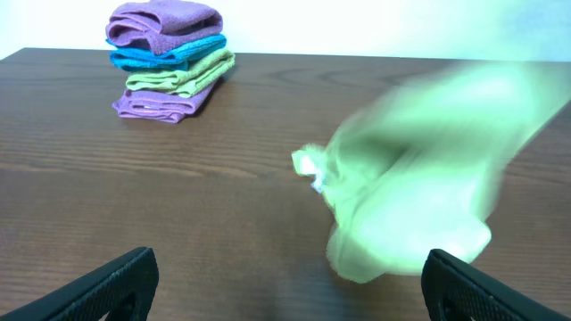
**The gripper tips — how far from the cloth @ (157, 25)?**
37.4 centimetres

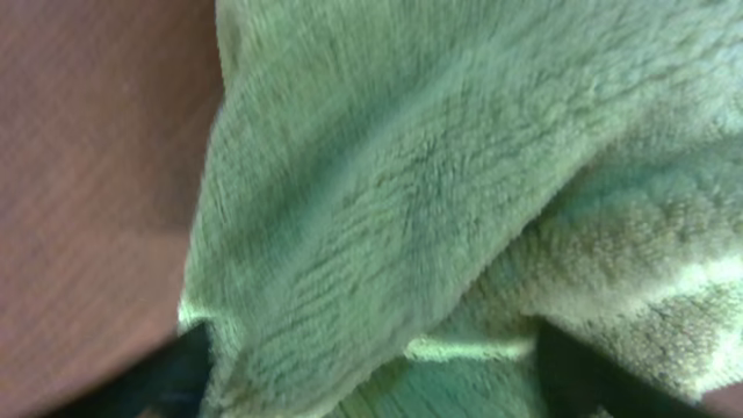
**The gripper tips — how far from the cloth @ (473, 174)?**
5.0 centimetres

